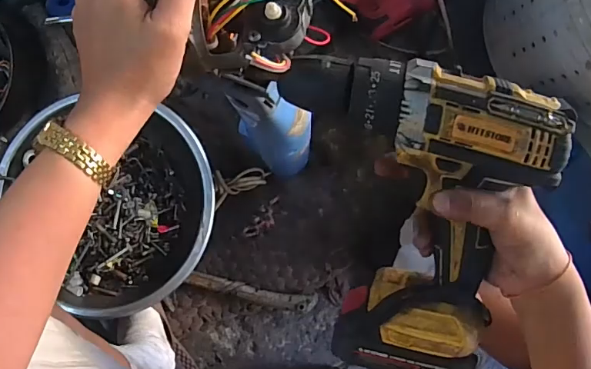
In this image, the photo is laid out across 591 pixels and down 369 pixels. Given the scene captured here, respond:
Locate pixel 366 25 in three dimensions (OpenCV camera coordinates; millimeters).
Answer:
(115, -232, 675)

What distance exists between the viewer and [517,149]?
0.872 feet

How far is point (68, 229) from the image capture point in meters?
0.24

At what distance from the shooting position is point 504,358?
0.49m

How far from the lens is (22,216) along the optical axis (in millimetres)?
215

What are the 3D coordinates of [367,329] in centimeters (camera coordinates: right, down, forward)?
(5.6, 10.2, 33.3)

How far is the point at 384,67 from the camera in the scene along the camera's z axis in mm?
285

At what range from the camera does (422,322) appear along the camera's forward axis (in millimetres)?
321

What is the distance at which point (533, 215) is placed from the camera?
0.28 m

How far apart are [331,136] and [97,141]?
1.631 feet

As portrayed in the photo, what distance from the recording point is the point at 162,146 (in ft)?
2.15

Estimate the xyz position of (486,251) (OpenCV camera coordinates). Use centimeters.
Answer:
(13.6, 4.3, 31.4)

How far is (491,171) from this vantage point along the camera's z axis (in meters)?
0.28
